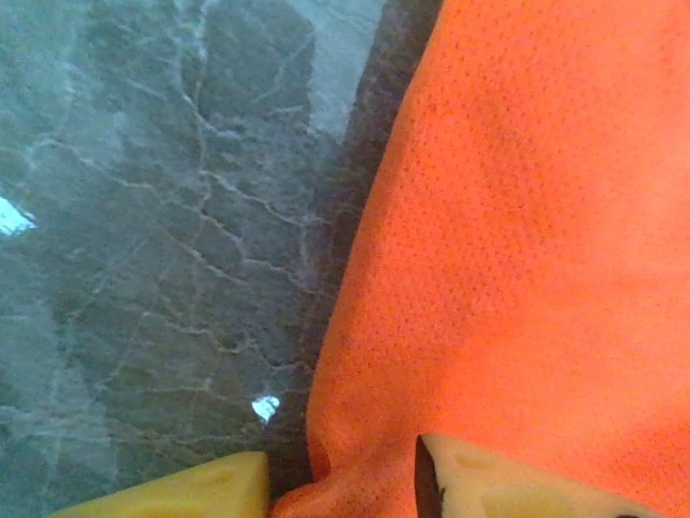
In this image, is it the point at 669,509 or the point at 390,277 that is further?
the point at 669,509

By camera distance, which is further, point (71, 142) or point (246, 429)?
point (246, 429)

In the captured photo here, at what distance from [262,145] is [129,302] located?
0.106 feet

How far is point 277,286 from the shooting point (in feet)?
0.28

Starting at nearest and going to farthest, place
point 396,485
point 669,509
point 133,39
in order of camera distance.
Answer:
1. point 133,39
2. point 396,485
3. point 669,509

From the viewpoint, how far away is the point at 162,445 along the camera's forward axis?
0.09 meters

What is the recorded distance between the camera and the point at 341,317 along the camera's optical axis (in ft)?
0.27

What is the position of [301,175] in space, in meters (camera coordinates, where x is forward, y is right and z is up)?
(0.080, -0.007, 0.013)

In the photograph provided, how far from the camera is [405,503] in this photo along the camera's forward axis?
0.09 meters

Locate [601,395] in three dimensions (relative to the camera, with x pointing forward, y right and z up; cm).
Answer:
(10.3, 5.2, -2.8)

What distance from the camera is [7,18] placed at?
2.53 inches

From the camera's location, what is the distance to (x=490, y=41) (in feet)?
0.25

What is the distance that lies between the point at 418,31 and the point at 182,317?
58mm

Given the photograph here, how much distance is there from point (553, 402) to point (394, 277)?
0.05 meters

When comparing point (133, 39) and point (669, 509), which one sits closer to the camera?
point (133, 39)

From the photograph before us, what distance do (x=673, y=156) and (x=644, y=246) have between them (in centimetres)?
1.6

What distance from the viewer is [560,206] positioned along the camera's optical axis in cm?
8.4

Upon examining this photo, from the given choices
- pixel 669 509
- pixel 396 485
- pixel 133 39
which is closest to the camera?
pixel 133 39

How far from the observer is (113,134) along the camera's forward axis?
71 mm

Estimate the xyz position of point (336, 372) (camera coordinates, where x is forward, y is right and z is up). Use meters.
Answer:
(0.083, -0.001, -0.019)

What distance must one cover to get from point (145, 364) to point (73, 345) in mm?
11

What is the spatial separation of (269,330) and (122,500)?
3.3 centimetres

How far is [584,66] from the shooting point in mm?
79
